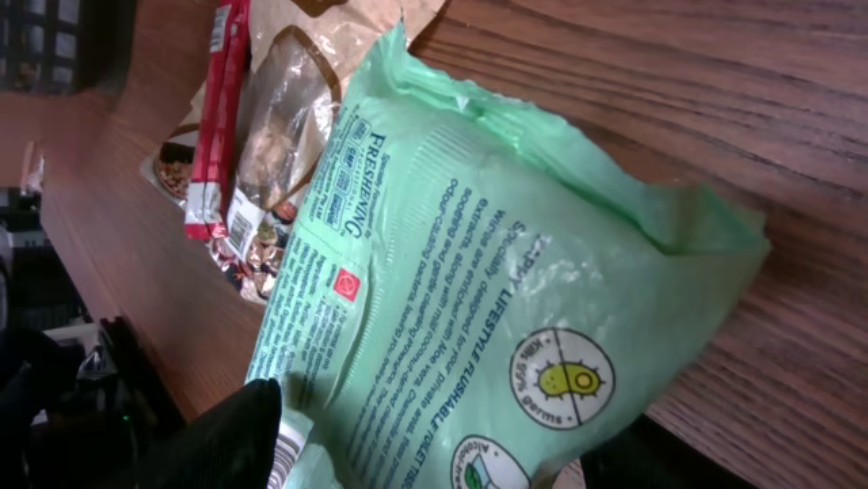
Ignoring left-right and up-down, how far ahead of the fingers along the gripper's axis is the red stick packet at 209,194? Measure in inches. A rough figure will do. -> 7in more.
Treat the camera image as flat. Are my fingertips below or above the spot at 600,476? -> In the camera image, the fingertips are above the spot at 600,476.
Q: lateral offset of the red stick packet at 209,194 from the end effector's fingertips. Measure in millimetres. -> My estimate is 131mm left.
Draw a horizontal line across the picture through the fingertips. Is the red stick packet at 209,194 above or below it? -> In the picture, the red stick packet at 209,194 is above the fingertips.
